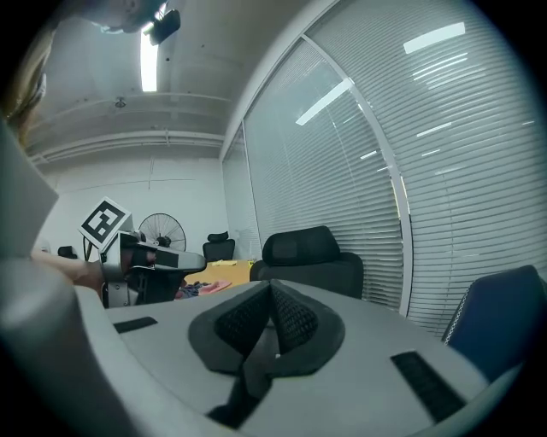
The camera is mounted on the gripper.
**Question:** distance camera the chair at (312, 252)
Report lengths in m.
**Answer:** Close to 0.55 m.

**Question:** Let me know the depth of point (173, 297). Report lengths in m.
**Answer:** It's roughly 0.16 m from the lens.

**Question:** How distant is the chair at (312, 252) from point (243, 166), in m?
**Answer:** My estimate is 1.23 m.

